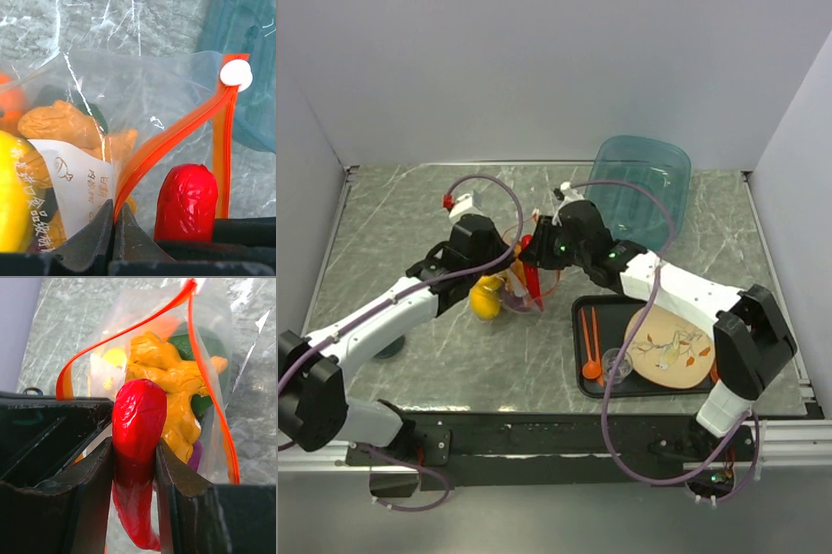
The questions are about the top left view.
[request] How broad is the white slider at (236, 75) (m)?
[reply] Approx. 0.017 m
